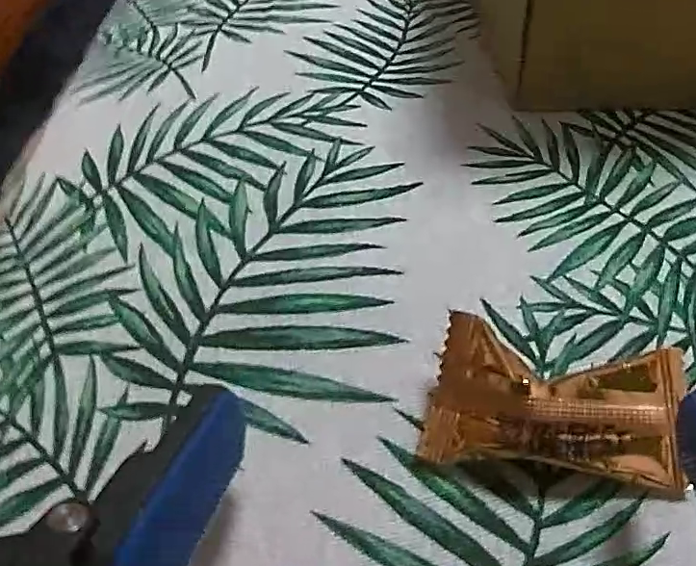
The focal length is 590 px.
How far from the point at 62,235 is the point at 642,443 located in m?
0.197

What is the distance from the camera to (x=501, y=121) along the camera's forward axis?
0.717ft

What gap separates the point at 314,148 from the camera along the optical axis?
8.44 inches

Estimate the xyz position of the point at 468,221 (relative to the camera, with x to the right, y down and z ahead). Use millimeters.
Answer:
(39, -20, 187)

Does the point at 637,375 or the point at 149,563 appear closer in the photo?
the point at 149,563

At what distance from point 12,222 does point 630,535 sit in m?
0.230

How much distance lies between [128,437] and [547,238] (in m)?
0.139

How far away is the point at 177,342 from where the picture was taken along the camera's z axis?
0.167 meters

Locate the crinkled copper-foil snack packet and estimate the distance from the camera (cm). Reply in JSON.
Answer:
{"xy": [555, 421], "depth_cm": 12.7}

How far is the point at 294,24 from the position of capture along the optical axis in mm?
282

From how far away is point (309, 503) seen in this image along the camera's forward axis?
0.136 metres

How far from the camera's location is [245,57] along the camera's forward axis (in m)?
0.265

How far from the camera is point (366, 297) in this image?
0.171m

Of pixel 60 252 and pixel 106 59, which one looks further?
pixel 106 59

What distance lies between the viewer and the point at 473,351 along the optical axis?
0.136m

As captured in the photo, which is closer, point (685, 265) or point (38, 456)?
point (38, 456)

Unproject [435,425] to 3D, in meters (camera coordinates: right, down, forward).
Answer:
(0.020, 0.034, 0.138)

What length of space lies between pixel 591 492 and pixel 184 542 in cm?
9.4

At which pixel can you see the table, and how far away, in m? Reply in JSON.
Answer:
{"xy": [296, 190], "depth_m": 0.203}
